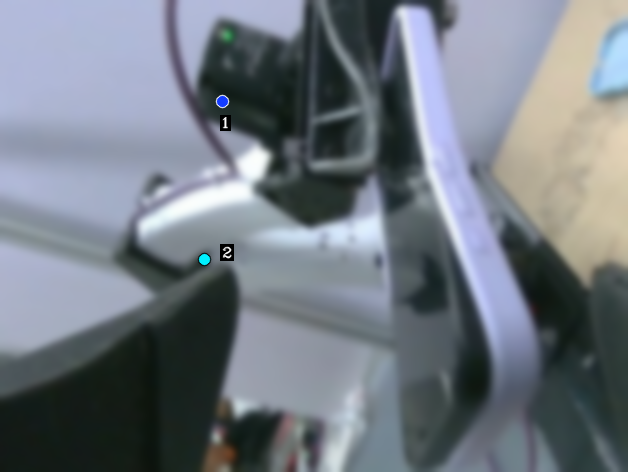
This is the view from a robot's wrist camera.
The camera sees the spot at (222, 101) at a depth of 370 mm.
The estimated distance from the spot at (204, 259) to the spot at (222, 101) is 231 mm.
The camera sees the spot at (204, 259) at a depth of 573 mm.
